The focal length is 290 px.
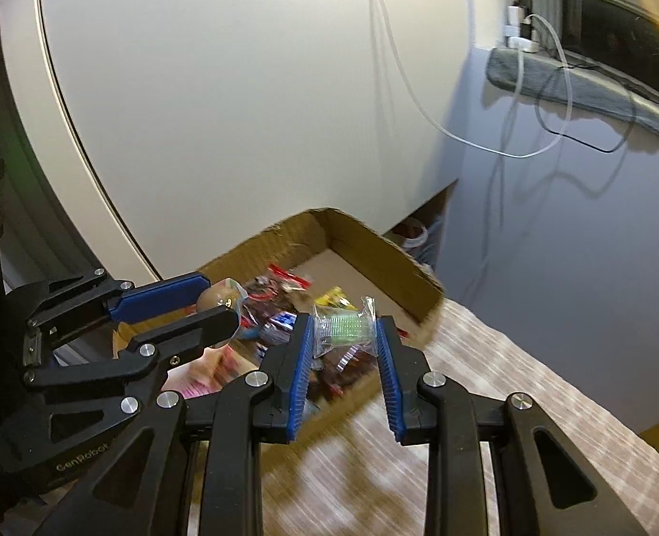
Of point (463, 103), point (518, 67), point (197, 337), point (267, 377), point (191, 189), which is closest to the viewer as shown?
point (267, 377)

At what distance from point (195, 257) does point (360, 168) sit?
256 millimetres

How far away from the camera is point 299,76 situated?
0.866 ft

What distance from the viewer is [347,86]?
0.31 metres

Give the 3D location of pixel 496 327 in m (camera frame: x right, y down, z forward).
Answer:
(0.504, 0.187, 0.777)

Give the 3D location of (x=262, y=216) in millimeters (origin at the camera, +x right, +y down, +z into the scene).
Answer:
(-81, -60, 341)

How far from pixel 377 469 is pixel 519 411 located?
168mm

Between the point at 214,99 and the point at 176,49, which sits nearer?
the point at 176,49

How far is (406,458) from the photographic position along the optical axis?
0.599 ft

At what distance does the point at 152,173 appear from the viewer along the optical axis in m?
0.23

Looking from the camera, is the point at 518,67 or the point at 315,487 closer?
the point at 315,487

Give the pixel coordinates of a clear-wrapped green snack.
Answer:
(344,328)

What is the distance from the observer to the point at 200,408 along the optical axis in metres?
0.07

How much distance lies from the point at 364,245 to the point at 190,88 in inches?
8.72

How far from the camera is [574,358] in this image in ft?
1.83

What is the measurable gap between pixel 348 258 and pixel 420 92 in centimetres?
30.5

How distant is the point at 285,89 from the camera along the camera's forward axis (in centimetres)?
26.4

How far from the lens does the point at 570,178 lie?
39.8 cm
